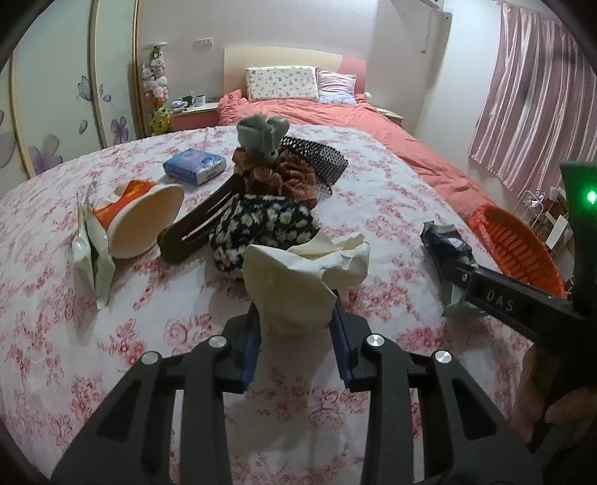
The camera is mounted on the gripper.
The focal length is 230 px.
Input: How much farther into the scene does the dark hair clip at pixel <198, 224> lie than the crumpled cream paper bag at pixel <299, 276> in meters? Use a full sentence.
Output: The dark hair clip at pixel <198, 224> is farther from the camera than the crumpled cream paper bag at pixel <299, 276> by 0.076 m.
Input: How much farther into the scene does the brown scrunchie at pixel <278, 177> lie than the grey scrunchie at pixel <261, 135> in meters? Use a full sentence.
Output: The brown scrunchie at pixel <278, 177> is farther from the camera than the grey scrunchie at pixel <261, 135> by 0.031 m.
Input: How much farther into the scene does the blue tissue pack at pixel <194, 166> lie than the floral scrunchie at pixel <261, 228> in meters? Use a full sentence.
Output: The blue tissue pack at pixel <194, 166> is farther from the camera than the floral scrunchie at pixel <261, 228> by 0.097 m.
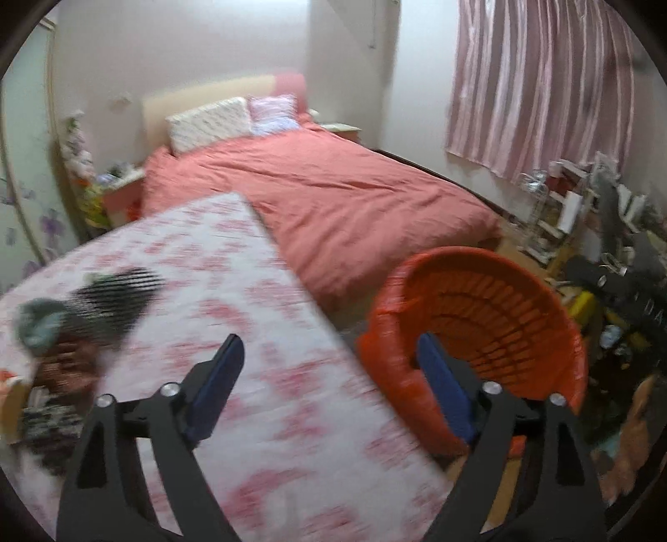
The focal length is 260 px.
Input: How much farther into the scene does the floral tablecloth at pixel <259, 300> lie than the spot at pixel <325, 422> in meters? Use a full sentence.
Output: The floral tablecloth at pixel <259, 300> is farther from the camera than the spot at pixel <325, 422> by 0.081 m.
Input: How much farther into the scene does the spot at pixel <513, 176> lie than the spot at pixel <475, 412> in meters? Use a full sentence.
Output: The spot at pixel <513, 176> is farther from the camera than the spot at pixel <475, 412> by 1.627 m.
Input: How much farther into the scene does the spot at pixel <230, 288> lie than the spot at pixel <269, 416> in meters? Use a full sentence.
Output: The spot at pixel <230, 288> is farther from the camera than the spot at pixel <269, 416> by 0.091 m.
